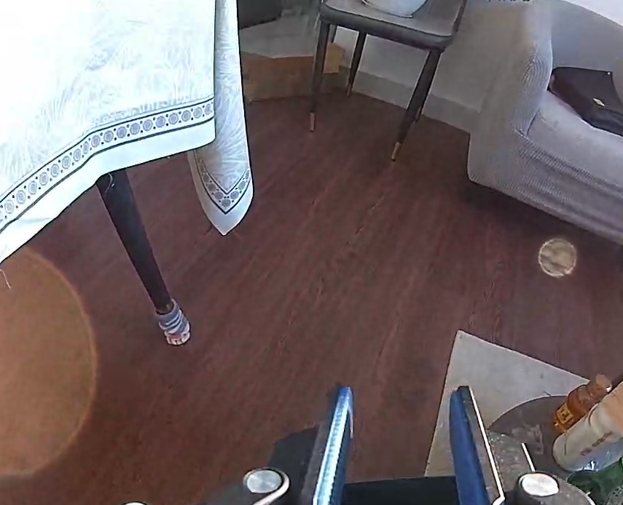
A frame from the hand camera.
How far does the surface at x=605, y=434 lie from the point of view of this shot? Measure in mm. -> Estimated at 457 mm.
Range to the surface at x=43, y=370? Measure in mm. -> It's roughly 696 mm from the lens.
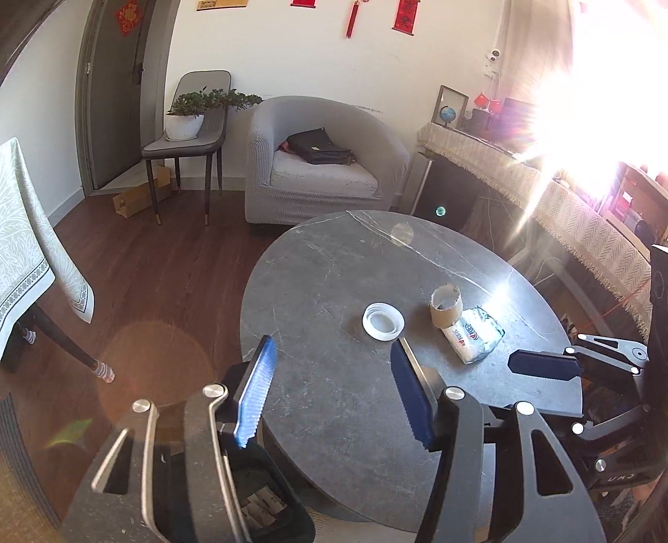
How far does the surface at x=248, y=424 lie from the point of view of this shot? Measure in mm. -> Estimated at 71 mm.
Range to the surface at x=235, y=124? Measure in mm. -> It's roughly 1246 mm from the lens.
